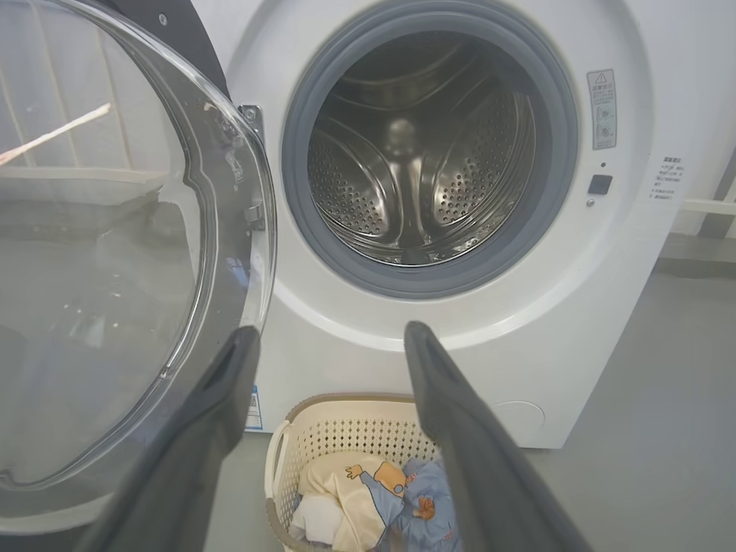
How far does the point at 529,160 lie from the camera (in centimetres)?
43.5

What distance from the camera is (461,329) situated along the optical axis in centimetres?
54.6

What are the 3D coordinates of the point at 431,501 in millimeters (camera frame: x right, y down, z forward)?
(80, 288, 501)

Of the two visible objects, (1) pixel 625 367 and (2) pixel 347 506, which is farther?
(1) pixel 625 367

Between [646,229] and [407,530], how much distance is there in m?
0.46

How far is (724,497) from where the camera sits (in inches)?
24.12

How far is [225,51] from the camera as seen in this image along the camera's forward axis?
0.34 meters

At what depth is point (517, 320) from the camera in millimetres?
526

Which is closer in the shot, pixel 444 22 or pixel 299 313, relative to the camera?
pixel 444 22

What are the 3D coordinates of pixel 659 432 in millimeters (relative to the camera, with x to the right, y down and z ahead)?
(527, 284, 719)

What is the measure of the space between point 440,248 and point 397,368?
18.6 cm

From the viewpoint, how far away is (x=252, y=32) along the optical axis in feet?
1.10

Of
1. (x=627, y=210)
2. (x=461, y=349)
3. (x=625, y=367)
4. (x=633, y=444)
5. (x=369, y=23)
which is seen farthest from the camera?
(x=625, y=367)

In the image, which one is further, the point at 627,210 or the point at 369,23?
the point at 627,210

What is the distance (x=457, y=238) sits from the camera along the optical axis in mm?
509

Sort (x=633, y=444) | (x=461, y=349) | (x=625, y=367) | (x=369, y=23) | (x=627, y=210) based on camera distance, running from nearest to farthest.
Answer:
(x=369, y=23) < (x=627, y=210) < (x=461, y=349) < (x=633, y=444) < (x=625, y=367)

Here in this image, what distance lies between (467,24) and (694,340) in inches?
39.61

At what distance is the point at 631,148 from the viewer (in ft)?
1.36

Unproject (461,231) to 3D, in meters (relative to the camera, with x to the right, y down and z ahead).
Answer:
(0.121, -0.059, 0.508)

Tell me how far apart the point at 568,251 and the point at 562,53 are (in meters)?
0.22

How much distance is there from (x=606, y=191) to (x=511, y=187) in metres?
0.10

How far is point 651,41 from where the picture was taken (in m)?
0.35

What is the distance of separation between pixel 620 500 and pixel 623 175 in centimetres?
49.5
